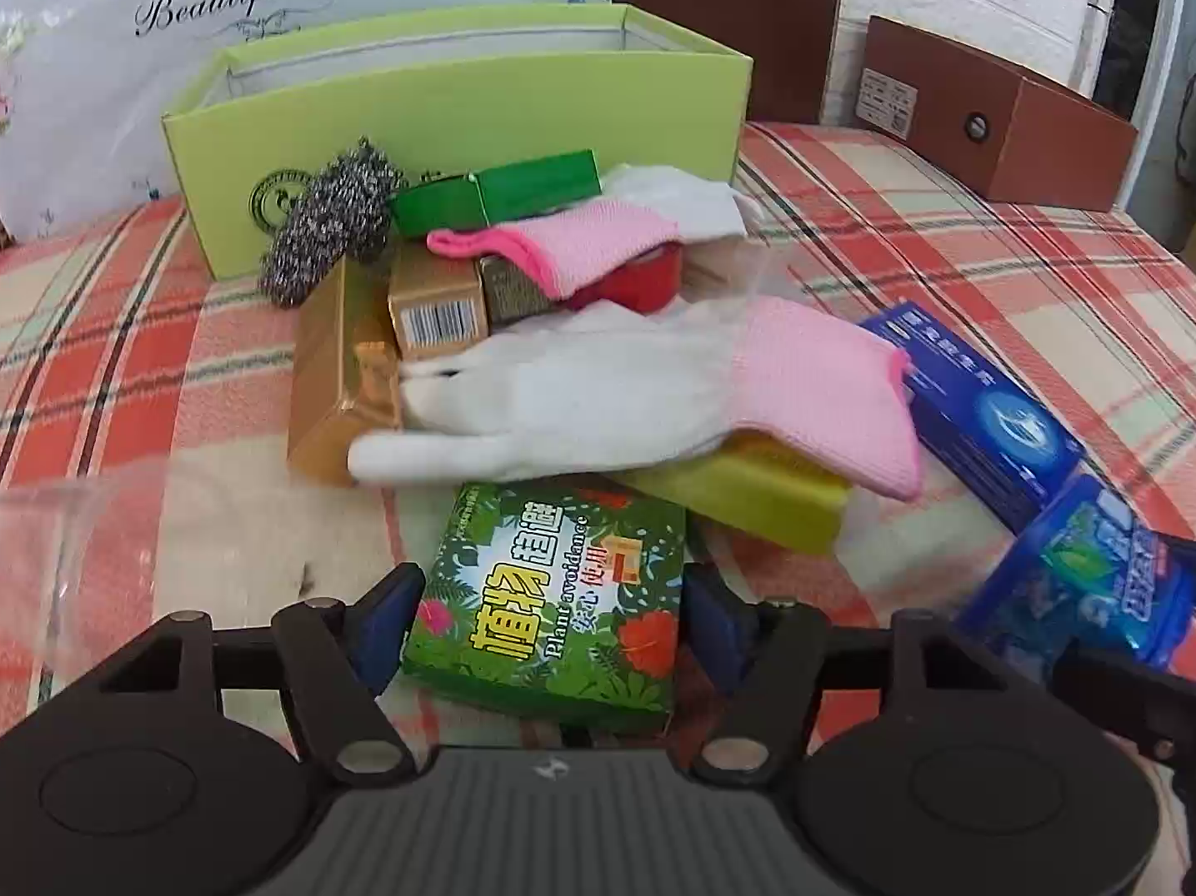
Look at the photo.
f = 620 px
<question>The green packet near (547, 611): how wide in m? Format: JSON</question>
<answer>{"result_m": 0.057}</answer>
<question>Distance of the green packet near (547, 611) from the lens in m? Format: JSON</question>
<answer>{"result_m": 0.133}</answer>
